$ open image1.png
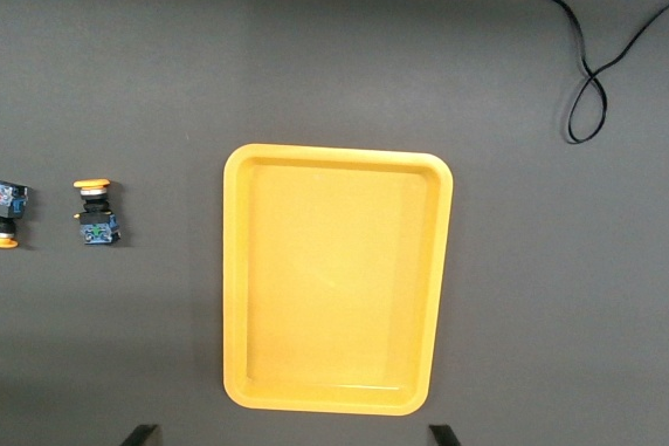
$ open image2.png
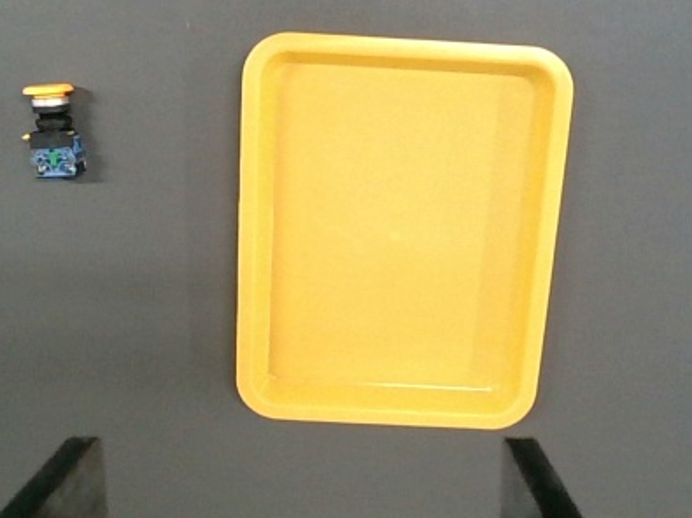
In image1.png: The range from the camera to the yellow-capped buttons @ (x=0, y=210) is 540 mm.
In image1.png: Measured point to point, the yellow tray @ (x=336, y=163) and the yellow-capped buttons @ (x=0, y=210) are 408 mm apart.
